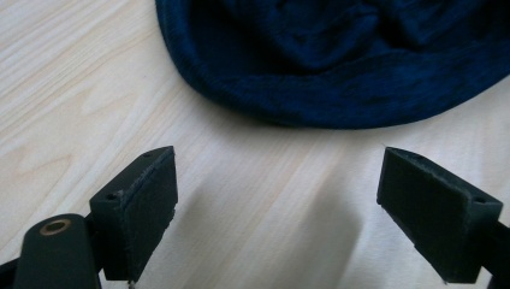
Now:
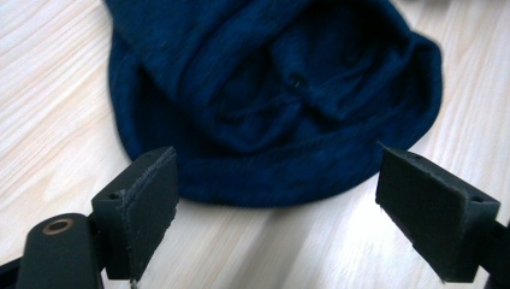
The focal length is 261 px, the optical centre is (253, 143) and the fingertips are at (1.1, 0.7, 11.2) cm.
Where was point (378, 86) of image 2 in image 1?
[465, 10]
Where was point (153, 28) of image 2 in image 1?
out of view
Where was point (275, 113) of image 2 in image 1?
[348, 26]
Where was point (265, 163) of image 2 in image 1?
[333, 79]
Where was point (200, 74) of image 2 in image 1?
out of view
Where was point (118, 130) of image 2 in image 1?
[166, 49]
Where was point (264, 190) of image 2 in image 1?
[334, 107]
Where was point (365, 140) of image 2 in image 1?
[449, 65]
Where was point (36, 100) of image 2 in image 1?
[78, 16]
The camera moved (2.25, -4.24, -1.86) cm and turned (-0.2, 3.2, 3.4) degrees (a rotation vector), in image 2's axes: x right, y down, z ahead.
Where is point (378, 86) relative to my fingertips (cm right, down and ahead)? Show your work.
Match in image 1: (465, 10)
Lens distortion: small
Without the rotation = (465, 10) rotated by (0.2, -3.2, -3.4) degrees = (434, 3)
Parallax in y = 3 − 86 = -83 px
Pixels from centre = 3 − 143 = -140 px
Depth = (focal length × move down − pixels from centre × move ahead) ÷ parallax = (261 × (-4.24) − (-140) × (-1.86)) ÷ (-83) = (-1106.64 − 260.4) ÷ (-83) = -1367.04 ÷ (-83) = 16.5 cm
Right of the camera = (x − centre x) × depth ÷ focal length = (378 − 253) × 16.5 ÷ 261 = 7.9 cm
Down from the camera = (y − centre y) × depth ÷ focal length = (86 − 143) × 16.5 ÷ 261 = -3.6 cm
From the fingertips = (right, down, depth) − fingertips = (7.9, -3.6, 16.5) − (1.1, 0.7, 11.2) = (6.8, -4.3, 5.3) cm
Is that point where the fingertips would close? no
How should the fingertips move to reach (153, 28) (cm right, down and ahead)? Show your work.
Match in image 1: out of view, so can't triangulate
Estimated depth ≈ 14.8 cm
Right of the camera = (x − centre x) × depth ÷ focal length = (153 − 253) × 14.8 ÷ 261 = -5.7 cm
Down from the camera = (y − centre y) × depth ÷ focal length = (28 − 143) × 14.8 ÷ 261 = -6.5 cm
From the fingertips = (right, down, depth) − fingertips = (-5.7, -6.5, 14.8) − (1.1, 0.7, 11.2) = (-6.8, -7.2, 3.6) cm
Is that point where the fingertips would close? no
